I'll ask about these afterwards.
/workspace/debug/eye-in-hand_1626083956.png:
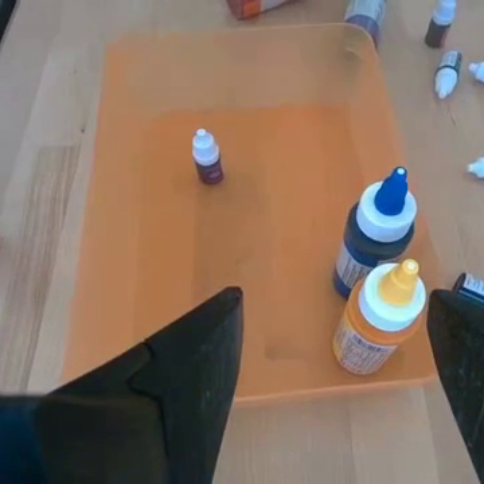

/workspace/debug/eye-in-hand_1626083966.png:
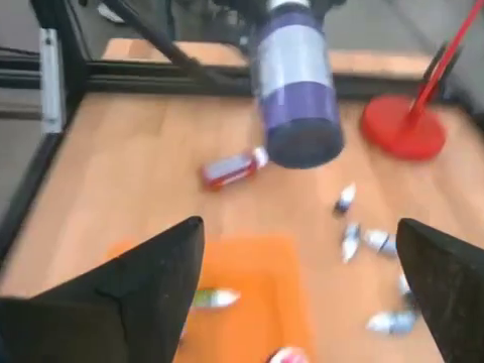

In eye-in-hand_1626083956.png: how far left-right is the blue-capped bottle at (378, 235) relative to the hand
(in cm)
2.7 centimetres right.

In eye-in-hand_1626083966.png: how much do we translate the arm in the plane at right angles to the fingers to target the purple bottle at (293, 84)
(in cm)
0.0 centimetres left, 4.5 centimetres up.

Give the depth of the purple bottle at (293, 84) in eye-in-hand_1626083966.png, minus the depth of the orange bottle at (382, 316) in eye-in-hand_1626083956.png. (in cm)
-5.0 centimetres.

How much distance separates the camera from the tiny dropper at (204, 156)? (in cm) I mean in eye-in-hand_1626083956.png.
29.6 centimetres.

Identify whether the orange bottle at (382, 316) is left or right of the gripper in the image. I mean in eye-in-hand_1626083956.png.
Right.

